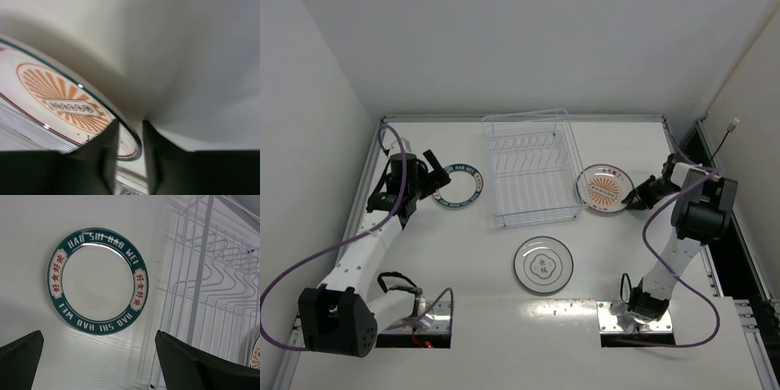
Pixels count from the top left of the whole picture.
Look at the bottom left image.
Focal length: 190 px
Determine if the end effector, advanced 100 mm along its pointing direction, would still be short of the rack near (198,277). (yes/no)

Yes

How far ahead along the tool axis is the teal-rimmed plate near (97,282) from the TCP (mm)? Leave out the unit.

168

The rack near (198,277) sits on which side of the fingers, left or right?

right

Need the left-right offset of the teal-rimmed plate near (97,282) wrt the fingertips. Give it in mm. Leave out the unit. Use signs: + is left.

7

